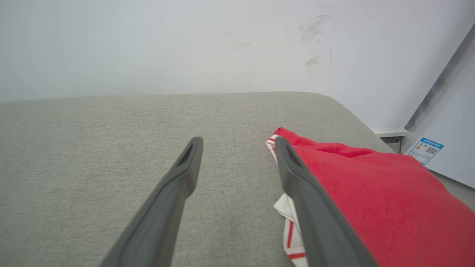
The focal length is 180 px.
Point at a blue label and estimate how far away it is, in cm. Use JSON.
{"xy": [427, 148], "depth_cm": 75.0}
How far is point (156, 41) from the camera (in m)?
0.478
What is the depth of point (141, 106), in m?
0.341
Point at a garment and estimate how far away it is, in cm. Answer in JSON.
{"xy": [371, 185], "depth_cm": 17.7}
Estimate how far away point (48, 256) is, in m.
0.142
